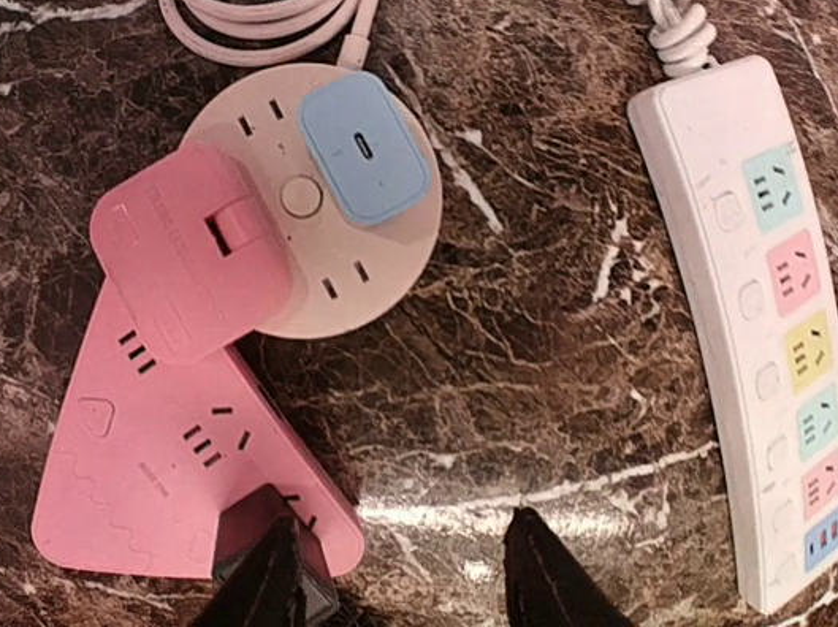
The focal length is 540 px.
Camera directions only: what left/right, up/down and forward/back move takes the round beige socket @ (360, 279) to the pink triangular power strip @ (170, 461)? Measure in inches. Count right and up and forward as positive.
-2.8, -2.6, -0.5
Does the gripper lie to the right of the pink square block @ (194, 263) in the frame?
Yes.
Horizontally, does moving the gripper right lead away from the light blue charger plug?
Yes.
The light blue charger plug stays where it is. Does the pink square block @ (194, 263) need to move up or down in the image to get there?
up
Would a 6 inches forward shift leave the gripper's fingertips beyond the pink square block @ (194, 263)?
Yes.
